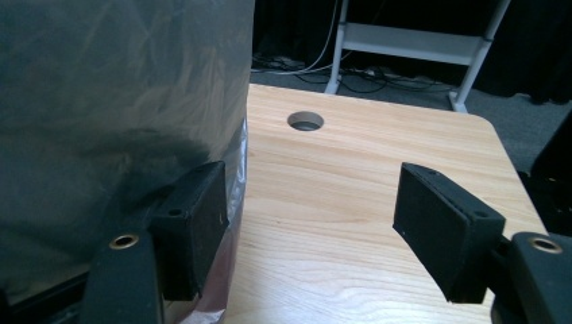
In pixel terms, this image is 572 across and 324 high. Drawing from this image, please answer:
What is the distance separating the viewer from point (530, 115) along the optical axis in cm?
163.3

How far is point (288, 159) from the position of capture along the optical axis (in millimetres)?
335

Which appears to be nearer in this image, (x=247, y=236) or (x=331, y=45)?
(x=247, y=236)

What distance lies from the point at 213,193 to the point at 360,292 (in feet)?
0.58

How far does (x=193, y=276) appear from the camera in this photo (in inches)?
2.75

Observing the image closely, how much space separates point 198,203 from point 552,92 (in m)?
2.29

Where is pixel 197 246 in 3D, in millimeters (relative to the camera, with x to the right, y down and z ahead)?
(-22, 21, 72)

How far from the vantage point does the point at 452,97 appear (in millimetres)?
1701

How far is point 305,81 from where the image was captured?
1.87m

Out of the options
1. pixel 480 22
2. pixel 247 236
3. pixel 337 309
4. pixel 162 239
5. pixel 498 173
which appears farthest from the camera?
pixel 480 22

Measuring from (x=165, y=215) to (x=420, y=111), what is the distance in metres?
0.43

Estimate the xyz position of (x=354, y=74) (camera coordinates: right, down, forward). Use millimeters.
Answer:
(459, -581, 1960)

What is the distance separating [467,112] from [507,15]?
53.4 centimetres

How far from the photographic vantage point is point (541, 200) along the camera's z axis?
1.12m

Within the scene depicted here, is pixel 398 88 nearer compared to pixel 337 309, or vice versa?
pixel 337 309

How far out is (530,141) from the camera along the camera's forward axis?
4.761ft

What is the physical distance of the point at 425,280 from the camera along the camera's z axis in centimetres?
22.8
